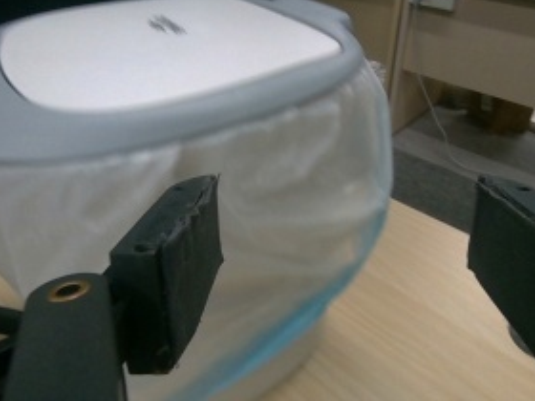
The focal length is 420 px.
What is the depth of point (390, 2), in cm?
156.2
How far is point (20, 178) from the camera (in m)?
0.143
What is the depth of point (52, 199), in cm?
14.8
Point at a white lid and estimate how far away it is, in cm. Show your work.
Location: (142, 52)
Opposite edges: (5, 72), (315, 29)
Size in the image = √((315 - 5)² + (72 - 29)²) = 313 px
True size ≈ 15.2 cm
Distance = focal length · true size / size in the image = 420 · 15.2 / 313 = 20.4 cm
